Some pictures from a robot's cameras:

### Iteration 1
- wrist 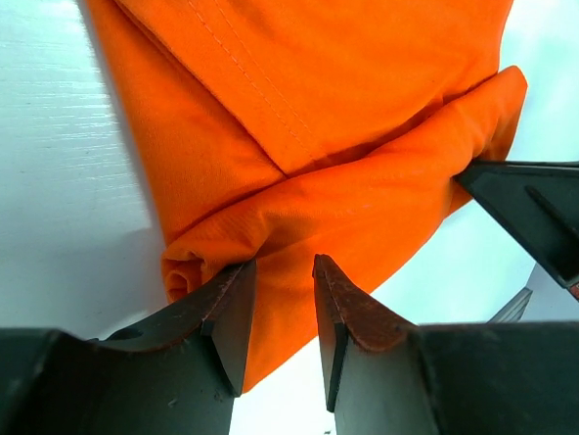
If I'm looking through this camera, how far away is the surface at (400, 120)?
The camera is 7.0 inches from the surface at (400, 120).

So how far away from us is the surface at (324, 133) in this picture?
The surface at (324, 133) sits about 5.9 inches away.

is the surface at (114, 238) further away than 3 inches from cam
yes


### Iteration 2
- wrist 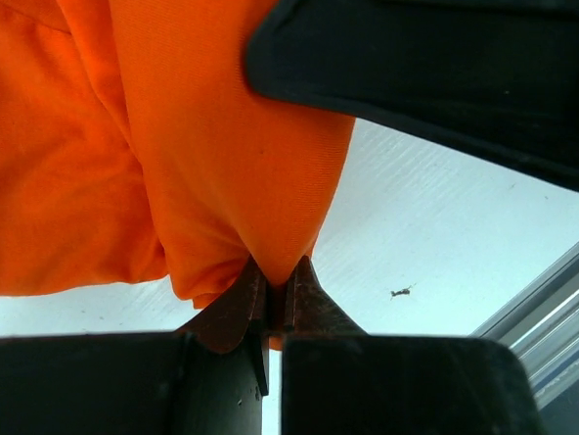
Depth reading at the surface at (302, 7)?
Its depth is about 2.8 inches.

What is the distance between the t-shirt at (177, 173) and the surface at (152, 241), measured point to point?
It's about 2.0 inches.

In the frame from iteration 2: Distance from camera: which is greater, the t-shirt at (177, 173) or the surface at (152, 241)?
The farther one is the surface at (152, 241).

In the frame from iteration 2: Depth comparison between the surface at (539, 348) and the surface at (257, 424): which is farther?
Farther: the surface at (539, 348)

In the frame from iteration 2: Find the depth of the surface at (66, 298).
It's 6.7 inches away.

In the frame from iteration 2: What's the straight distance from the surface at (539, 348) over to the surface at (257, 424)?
Around 11.2 inches, point to point.

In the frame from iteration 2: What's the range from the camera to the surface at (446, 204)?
7.9 inches.

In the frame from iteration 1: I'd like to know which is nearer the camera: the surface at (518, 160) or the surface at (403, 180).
The surface at (403, 180) sits closer.

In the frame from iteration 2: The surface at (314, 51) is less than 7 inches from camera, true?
yes

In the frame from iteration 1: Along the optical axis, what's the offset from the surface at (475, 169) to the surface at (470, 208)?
Estimated 4.1 inches.

